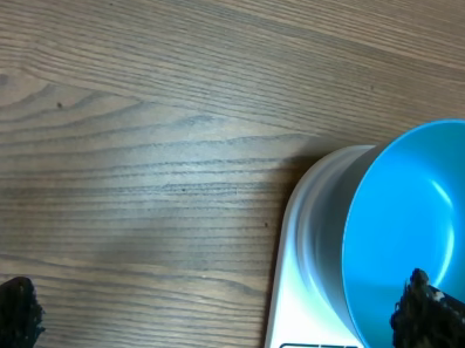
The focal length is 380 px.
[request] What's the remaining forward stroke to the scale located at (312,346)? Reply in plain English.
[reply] About 12.7 cm along the axis.
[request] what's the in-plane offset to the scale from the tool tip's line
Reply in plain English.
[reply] Roughly 6.6 cm right and 17.7 cm down.
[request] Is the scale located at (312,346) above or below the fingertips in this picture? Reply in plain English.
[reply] The scale located at (312,346) appears below the fingertips in the picture.
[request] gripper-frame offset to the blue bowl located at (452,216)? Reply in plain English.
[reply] Shift 17.9 cm right, 9.5 cm down and 18.0 cm forward.
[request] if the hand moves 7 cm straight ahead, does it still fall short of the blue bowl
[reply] Yes
